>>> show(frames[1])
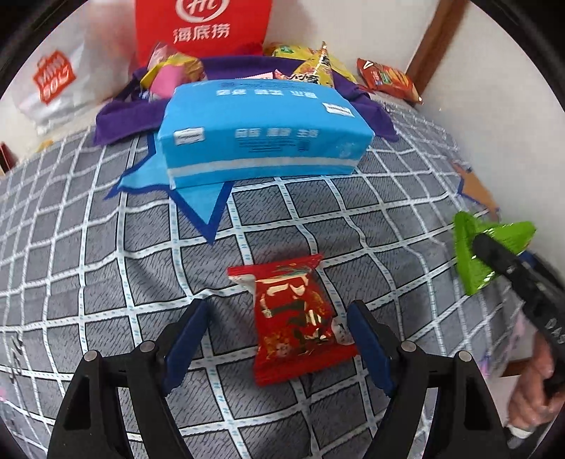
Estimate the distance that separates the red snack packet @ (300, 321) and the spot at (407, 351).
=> 5.1 cm
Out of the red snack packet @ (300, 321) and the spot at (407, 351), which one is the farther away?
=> the red snack packet @ (300, 321)
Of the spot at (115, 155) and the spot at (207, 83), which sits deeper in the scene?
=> the spot at (115, 155)
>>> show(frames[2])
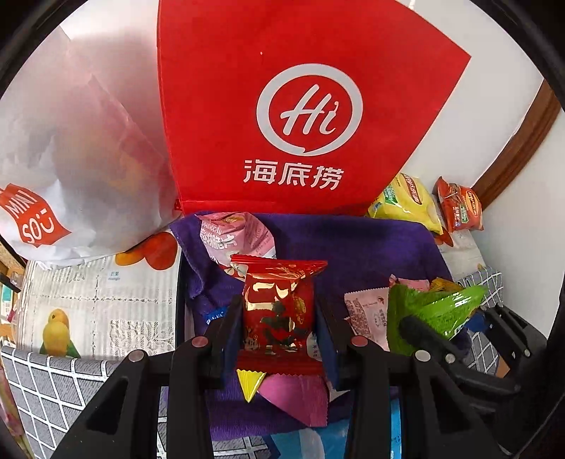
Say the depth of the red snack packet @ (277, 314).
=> 9.8 cm
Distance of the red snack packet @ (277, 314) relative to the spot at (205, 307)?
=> 11.5 cm
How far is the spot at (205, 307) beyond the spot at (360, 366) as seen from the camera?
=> 12.2 cm
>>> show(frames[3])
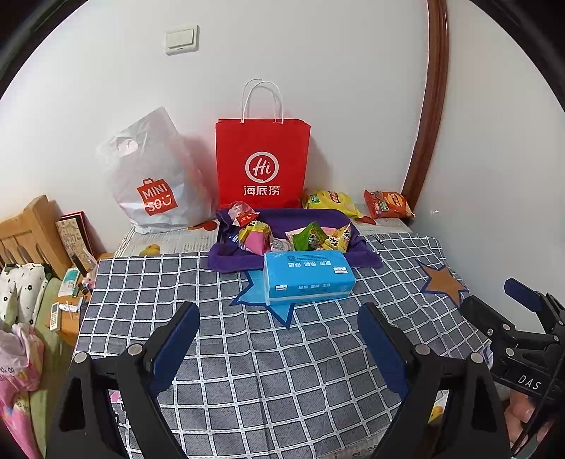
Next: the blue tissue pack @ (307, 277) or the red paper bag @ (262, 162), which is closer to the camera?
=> the blue tissue pack
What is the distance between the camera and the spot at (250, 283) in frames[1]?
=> 11.4 cm
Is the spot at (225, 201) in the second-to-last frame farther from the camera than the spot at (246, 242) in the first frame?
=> yes
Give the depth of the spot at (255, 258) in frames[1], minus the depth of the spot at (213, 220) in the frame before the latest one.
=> -4.5 cm
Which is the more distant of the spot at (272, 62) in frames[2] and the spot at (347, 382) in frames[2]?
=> the spot at (272, 62) in frames[2]
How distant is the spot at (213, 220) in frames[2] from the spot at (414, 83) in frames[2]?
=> 20.4 cm
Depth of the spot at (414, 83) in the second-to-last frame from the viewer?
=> 10.7 cm
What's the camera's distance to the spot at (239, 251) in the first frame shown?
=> 13.3 cm
